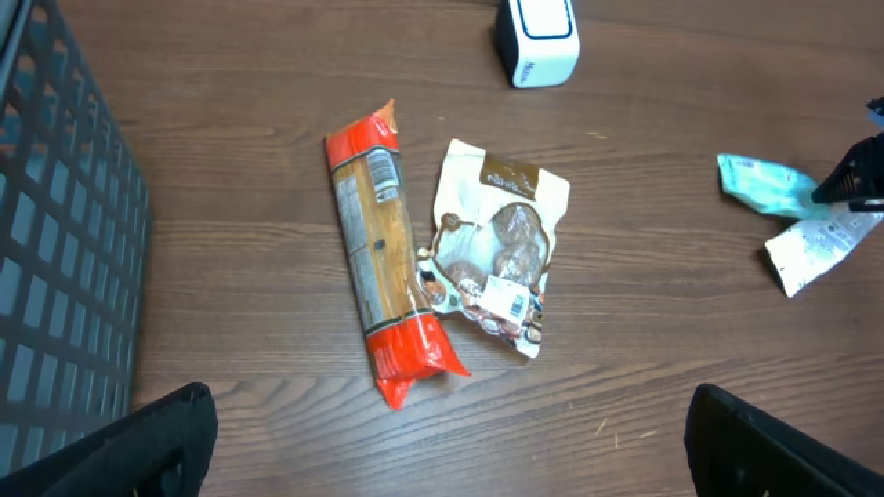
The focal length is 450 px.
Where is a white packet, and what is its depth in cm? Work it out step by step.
Pixel: (502, 198)
Edge pixels: (436, 232), (549, 264)
Size in the image = sqrt((549 - 436)^2 + (264 - 232)^2) = 117 px
True size: about 12.7 cm
Depth = focal length * true size / size in the image = 450 * 12.7 / 117 = 48.8 cm
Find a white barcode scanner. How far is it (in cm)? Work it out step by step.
Pixel: (535, 26)
Edge pixels: (497, 44), (579, 44)
Size in the image = 579 - 497 = 82 px
True size: about 10.7 cm
Depth = focal length * true size / size in the image = 450 * 10.7 / 82 = 58.7 cm
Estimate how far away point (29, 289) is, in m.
0.227
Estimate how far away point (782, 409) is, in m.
0.486
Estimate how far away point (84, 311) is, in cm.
28.6
